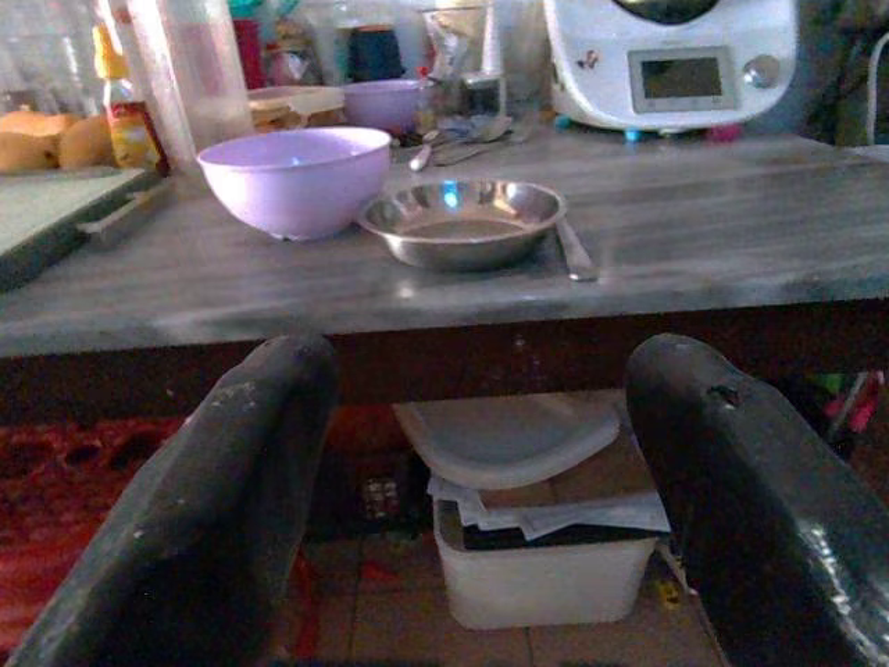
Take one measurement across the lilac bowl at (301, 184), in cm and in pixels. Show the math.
Actual span ≈ 12.1 cm
Opposite edges: (215, 193), (385, 176)
Span in the image = sqrt((385 - 215)^2 + (193 - 176)^2) = 171 px
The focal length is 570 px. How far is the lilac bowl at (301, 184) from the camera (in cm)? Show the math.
Distance from the camera = focal length * actual span / span in the image = 570 * 12.1 / 171 = 40.3 cm
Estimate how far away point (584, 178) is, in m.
0.559
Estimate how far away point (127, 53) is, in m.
0.583
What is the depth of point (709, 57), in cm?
67.4
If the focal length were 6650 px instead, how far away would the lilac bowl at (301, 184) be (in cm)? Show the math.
Distance from the camera = focal length * actual span / span in the image = 6650 * 12.1 / 171 = 470.6 cm
